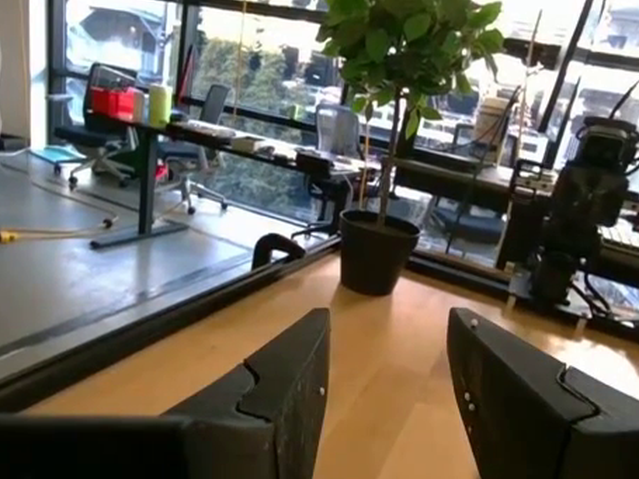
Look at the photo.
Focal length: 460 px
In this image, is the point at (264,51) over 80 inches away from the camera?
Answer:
yes
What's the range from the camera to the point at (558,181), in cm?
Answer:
Somewhere near 54 centimetres.
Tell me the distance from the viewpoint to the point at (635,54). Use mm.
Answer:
2760 millimetres or so.
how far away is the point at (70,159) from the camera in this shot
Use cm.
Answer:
496 centimetres or so.
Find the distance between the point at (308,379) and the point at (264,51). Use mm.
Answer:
~4021 millimetres
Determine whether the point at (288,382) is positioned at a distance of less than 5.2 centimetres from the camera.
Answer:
no
